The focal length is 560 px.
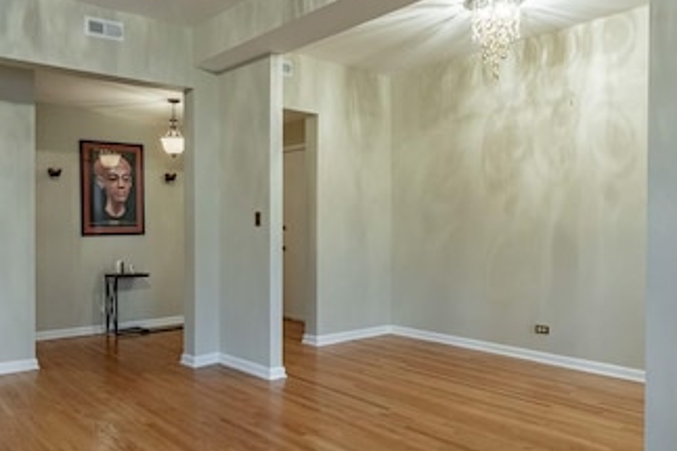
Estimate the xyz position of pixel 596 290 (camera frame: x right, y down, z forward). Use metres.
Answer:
(2.13, 0.55, 5.06)

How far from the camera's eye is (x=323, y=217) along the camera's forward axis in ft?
19.3

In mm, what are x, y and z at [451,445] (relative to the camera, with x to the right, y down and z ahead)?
(609, 1242, 3249)

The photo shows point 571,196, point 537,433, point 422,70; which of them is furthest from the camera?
point 422,70

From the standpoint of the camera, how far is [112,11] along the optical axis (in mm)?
4301

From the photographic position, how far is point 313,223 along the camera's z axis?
586 cm

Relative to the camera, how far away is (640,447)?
10.9ft

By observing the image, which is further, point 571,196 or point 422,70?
point 422,70

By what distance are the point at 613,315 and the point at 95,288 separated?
5.30 meters

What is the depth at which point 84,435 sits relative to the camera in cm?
314

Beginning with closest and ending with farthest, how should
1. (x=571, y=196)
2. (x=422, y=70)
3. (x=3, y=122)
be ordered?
(x=3, y=122), (x=571, y=196), (x=422, y=70)

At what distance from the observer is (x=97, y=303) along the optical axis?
6335 mm

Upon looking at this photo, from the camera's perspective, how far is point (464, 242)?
5907 mm

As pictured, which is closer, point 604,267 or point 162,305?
point 604,267

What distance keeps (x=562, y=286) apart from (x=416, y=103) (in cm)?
245

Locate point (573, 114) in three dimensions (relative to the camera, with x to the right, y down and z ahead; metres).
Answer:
(1.99, -0.96, 5.19)

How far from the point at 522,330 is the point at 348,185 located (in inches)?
88.0

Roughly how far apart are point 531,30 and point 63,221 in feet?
17.0

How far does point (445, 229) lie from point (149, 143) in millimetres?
3762

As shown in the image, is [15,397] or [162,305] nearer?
[15,397]

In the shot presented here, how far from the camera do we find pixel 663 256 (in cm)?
251

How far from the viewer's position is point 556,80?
5294 mm

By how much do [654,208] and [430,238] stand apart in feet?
12.0
